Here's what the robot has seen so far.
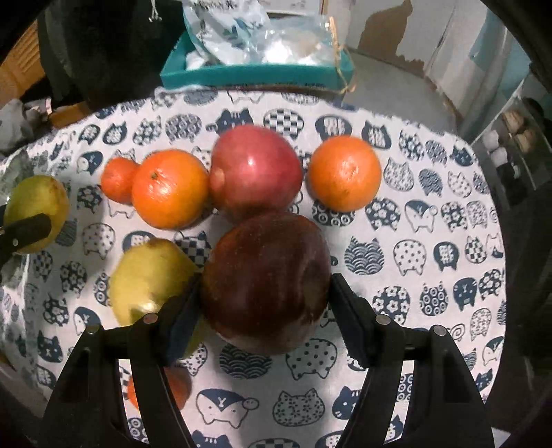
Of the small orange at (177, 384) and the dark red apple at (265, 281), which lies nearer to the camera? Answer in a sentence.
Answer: When the small orange at (177, 384) and the dark red apple at (265, 281) are compared by distance to the camera, the closer is the dark red apple.
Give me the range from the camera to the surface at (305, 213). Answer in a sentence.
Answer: The camera sees the surface at (305, 213) at a depth of 186 mm.
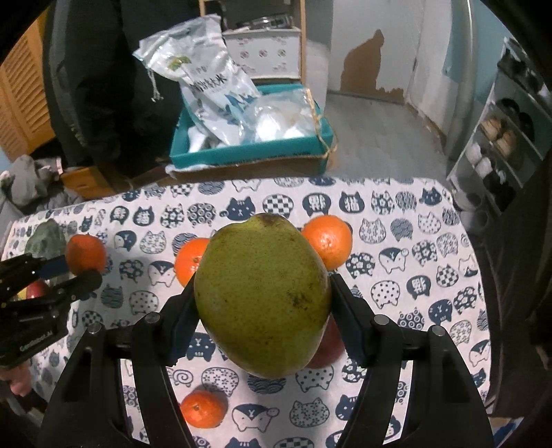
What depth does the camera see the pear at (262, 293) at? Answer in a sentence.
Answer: The distance between the lens and the pear at (262, 293) is 75 mm.
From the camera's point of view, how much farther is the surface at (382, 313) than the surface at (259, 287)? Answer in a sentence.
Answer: With the surface at (259, 287) set to zero depth, the surface at (382, 313) sits at 138 mm.
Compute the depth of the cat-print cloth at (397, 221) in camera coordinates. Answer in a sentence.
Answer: Looking through the camera, the cat-print cloth at (397, 221) is about 270 mm away.
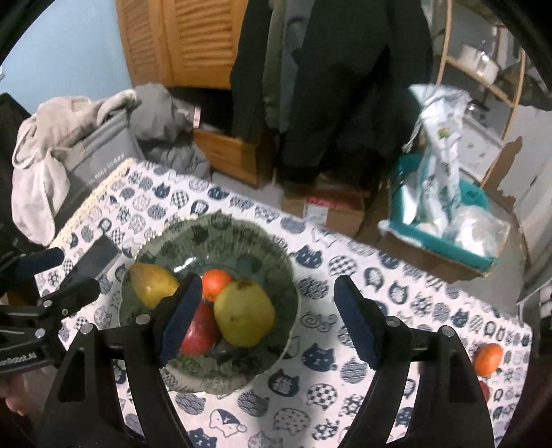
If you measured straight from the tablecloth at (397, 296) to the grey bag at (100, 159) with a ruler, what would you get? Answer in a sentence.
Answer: Going straight from the tablecloth at (397, 296) to the grey bag at (100, 159) covers 674 mm.
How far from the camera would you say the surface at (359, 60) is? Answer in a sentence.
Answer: The distance between the lens and the surface at (359, 60) is 288 mm.
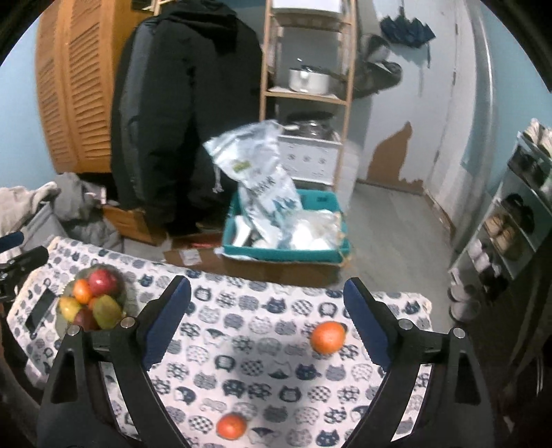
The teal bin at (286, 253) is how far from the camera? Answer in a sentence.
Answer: Seen from the camera, the teal bin at (286, 253) lies at a depth of 547 mm.
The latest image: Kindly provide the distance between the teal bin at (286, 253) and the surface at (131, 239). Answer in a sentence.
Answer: distance from the teal bin at (286, 253) to the surface at (131, 239) is roughly 922 mm
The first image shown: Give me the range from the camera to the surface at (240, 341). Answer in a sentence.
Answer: From the look of it, the surface at (240, 341) is 90 mm from the camera.
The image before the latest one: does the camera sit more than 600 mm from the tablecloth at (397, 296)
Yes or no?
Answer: no
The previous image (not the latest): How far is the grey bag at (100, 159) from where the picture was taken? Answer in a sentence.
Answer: The range from the camera to the grey bag at (100, 159) is 391 mm.
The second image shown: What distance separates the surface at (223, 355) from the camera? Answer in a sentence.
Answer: Relative to the camera, the surface at (223, 355) sits at a depth of 202 mm.
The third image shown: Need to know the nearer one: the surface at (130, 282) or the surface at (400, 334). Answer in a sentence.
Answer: Out of the surface at (130, 282) and the surface at (400, 334), closest to the camera is the surface at (400, 334).
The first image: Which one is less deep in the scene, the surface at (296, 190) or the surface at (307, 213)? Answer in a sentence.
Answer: Between the surface at (296, 190) and the surface at (307, 213), the one more in the foreground is the surface at (296, 190).
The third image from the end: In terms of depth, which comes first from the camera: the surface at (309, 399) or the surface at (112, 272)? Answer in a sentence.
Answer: Between the surface at (309, 399) and the surface at (112, 272), the one that comes first in depth is the surface at (309, 399).
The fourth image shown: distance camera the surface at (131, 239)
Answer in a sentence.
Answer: The surface at (131, 239) sits 1010 mm from the camera.
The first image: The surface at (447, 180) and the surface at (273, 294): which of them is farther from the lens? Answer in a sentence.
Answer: Between the surface at (447, 180) and the surface at (273, 294), the more distant from the lens is the surface at (447, 180).
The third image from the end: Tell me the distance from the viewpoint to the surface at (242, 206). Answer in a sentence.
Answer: Looking through the camera, the surface at (242, 206) is about 289 mm away.
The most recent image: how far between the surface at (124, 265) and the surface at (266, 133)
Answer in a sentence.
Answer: The distance separating the surface at (124, 265) and the surface at (266, 133) is roughly 531 mm.
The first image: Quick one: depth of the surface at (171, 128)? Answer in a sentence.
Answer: From the lens, the surface at (171, 128) is about 198 mm away.
